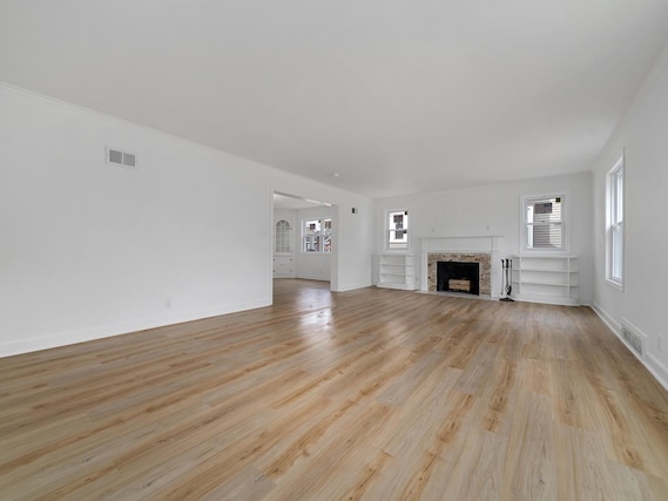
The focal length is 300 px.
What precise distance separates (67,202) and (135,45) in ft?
6.54

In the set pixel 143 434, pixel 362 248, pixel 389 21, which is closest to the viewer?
pixel 143 434

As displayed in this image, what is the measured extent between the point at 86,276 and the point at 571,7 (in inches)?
194

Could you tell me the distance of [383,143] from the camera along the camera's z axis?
4363mm

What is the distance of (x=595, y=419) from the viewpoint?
1.87 meters

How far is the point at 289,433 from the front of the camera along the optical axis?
169 cm

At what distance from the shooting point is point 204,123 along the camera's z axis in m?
3.68

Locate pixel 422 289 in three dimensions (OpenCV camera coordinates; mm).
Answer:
(2290, 1015, 7756)

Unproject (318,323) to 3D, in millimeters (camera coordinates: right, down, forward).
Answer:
(-227, 1062, 4297)

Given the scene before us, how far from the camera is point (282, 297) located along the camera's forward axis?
667 cm

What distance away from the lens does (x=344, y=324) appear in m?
4.23

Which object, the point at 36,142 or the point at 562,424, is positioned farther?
the point at 36,142

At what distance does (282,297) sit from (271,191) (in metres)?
2.43

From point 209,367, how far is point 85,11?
2.79 meters

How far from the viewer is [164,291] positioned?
4.04 meters

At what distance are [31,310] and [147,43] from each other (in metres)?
2.85

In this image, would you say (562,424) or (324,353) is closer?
(562,424)

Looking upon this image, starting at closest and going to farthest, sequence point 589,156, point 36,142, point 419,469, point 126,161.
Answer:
point 419,469 < point 36,142 < point 126,161 < point 589,156

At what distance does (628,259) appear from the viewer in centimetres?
330

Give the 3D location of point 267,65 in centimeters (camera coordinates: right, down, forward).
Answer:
(-57, -158, 250)

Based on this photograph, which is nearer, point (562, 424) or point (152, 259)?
point (562, 424)

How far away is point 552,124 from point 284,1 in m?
3.61

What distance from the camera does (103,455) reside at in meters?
1.49
